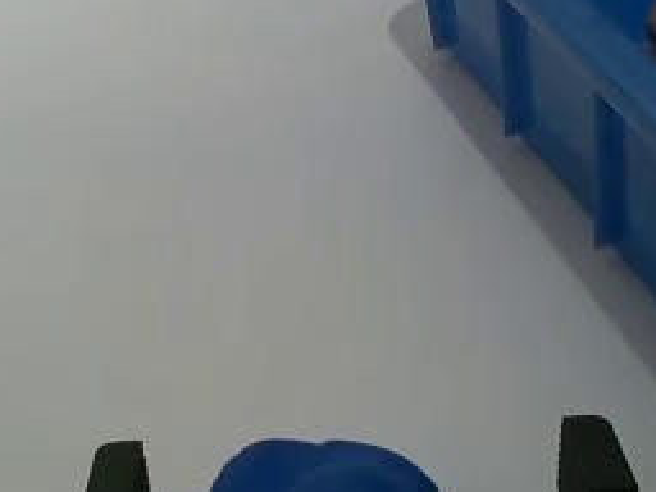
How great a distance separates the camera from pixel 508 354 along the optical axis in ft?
0.738

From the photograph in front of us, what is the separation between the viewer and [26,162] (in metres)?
0.297

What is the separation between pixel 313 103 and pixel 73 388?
0.351 feet

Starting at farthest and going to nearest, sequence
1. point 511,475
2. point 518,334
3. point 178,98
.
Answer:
point 178,98 → point 518,334 → point 511,475

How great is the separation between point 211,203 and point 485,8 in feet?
0.290

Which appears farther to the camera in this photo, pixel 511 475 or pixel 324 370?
pixel 324 370

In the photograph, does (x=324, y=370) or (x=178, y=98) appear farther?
(x=178, y=98)

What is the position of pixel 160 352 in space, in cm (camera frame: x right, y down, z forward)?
(-4.0, 2.5, 24.2)

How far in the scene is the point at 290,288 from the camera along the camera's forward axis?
248 mm

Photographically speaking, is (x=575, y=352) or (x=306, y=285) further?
(x=306, y=285)

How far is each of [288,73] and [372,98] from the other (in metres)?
0.031

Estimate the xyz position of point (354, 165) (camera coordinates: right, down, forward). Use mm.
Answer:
(7, -22, 272)

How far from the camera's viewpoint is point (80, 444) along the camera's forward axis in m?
0.228

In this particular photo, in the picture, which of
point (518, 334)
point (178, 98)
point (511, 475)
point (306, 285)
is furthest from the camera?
point (178, 98)

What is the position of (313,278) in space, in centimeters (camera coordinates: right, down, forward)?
(-0.4, 0.7, 24.9)

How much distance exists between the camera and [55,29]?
0.344 metres

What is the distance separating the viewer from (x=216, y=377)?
235 millimetres

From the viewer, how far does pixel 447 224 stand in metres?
0.253

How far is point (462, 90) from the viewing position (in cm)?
28.4

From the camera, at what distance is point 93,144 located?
29.7 centimetres

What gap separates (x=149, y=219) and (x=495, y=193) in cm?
9.2

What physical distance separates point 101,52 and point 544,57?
162 millimetres

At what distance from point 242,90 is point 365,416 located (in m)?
0.120
